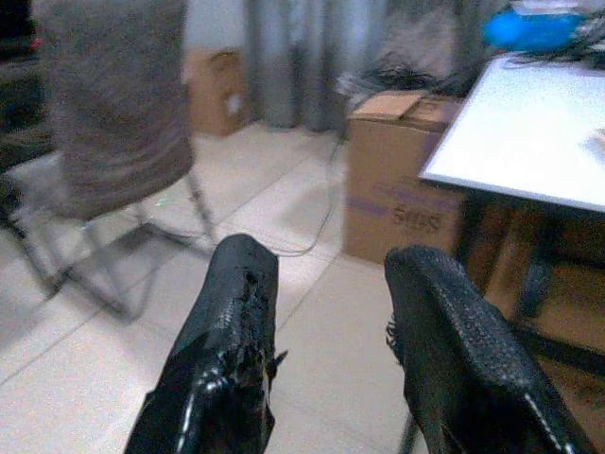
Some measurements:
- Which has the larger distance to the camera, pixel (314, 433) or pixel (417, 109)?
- Pixel (417, 109)
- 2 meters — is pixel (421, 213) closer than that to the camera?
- Yes
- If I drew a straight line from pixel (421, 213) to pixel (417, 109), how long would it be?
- 0.309 meters
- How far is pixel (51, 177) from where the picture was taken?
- 1.050 meters
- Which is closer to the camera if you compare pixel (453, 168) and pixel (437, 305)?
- Pixel (437, 305)
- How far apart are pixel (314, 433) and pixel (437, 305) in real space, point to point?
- 0.909 meters
